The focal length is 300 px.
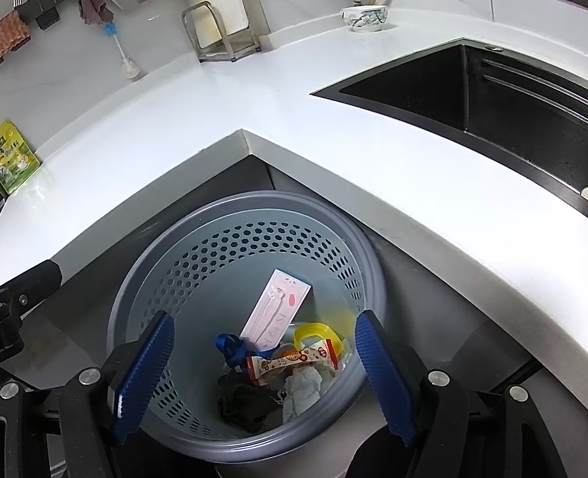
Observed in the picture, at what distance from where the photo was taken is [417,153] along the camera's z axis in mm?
210

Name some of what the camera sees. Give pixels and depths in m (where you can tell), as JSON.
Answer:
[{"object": "grey bin", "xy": [184, 436], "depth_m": 0.180}, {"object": "yellow ring", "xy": [312, 332]}, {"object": "snack wrapper", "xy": [291, 359], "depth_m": 0.386}, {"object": "blue ribbon scrap", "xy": [228, 347], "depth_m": 0.372}, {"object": "long pink-and-white box", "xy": [278, 309], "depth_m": 0.407}]

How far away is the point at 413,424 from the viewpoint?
0.207 ft

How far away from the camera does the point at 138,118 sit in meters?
0.487

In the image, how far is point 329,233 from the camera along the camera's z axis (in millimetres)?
292

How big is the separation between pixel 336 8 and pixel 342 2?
0.030m

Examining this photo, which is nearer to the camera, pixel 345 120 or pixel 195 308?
pixel 345 120

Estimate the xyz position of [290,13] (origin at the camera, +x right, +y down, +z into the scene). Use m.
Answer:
(0.005, -0.530, 0.563)

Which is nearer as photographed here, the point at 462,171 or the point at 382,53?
the point at 462,171

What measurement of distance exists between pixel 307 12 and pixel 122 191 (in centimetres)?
62.7

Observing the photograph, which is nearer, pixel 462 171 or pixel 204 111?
pixel 462 171

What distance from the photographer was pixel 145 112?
49.3 cm

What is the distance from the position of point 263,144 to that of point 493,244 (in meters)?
0.228

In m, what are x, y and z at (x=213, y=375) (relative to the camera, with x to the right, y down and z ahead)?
(-0.112, 0.195, 0.387)

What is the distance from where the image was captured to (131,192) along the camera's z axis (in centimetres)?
27.6

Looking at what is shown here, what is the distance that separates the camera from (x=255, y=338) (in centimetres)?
41.1

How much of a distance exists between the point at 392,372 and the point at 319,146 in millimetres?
200

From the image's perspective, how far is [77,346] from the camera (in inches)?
12.66
